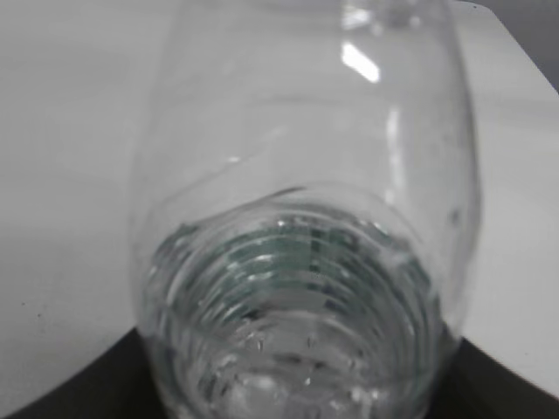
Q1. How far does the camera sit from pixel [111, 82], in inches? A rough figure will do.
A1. Pixel [111, 82] sits about 10 in away.

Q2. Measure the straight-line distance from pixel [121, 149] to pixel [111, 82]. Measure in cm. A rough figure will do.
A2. Somewhere around 7 cm.

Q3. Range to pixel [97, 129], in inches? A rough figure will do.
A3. 9 in from the camera.

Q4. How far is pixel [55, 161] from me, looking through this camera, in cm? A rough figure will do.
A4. 21 cm from the camera.

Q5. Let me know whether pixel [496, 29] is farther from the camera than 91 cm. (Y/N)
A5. N

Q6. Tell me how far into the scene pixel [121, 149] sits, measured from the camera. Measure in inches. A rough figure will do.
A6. Estimated at 9 in.

